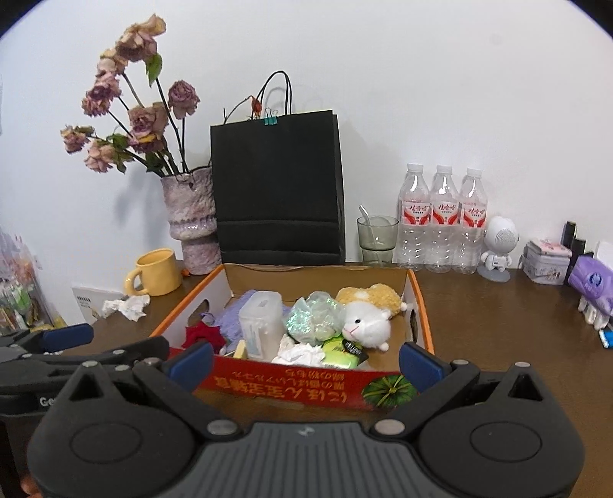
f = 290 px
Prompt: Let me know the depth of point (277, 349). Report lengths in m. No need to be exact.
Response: 0.36 m.

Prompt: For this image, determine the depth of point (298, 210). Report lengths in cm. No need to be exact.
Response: 52 cm.

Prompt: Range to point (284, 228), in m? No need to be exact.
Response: 0.55 m.

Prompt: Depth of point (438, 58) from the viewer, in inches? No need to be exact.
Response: 16 in.

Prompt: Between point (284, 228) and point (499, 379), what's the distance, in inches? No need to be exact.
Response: 20 in.

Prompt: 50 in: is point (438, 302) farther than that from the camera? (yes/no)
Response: No.

